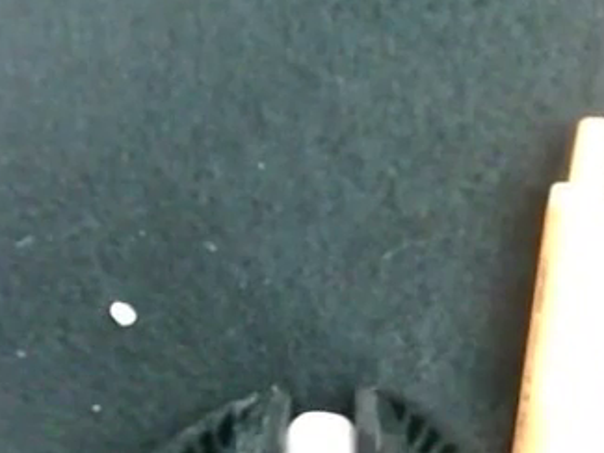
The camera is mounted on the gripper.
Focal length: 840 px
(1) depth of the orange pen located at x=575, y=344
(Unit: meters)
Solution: Its depth is about 0.142 m.
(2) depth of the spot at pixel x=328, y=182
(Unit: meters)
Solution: Its depth is about 0.151 m.
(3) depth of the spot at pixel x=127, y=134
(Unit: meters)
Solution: Its depth is about 0.147 m.
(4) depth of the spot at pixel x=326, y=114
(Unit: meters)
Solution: Its depth is about 0.150 m.
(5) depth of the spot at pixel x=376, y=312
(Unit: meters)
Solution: Its depth is about 0.152 m.
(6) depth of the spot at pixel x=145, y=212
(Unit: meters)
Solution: Its depth is about 0.148 m.
